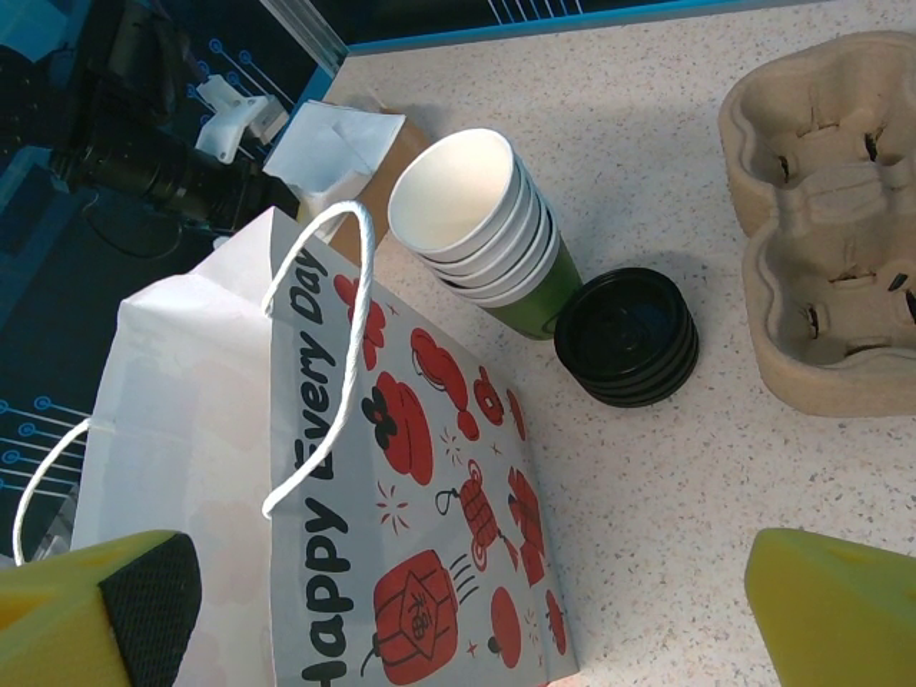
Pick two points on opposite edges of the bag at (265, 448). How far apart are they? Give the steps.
Physical span ≈ 26.2 cm
Opposite edges: (86, 448), (524, 448)
Apparent span = 524 - 86 = 438 px
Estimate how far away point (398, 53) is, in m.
0.758
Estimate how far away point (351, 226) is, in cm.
57.7
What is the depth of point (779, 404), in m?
0.359
